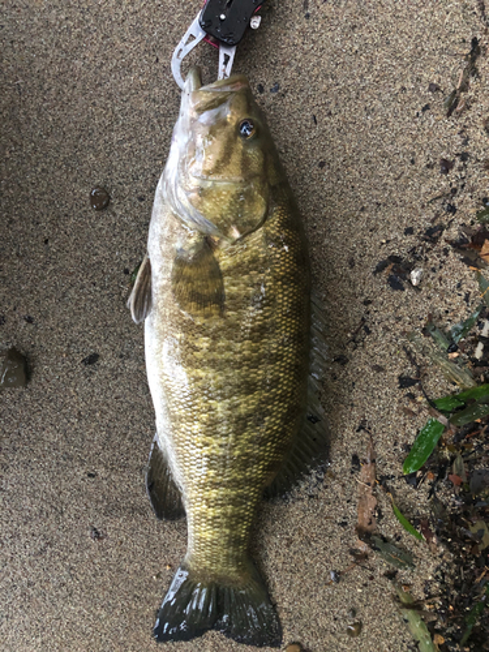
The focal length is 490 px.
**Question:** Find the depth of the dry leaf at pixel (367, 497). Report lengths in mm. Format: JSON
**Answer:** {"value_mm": 348}

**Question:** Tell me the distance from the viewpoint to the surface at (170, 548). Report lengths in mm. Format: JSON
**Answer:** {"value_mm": 355}

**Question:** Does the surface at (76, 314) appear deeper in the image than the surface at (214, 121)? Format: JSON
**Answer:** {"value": true}

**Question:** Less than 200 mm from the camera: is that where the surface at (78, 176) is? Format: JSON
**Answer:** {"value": false}

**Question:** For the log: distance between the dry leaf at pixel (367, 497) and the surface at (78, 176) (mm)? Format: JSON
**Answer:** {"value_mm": 303}

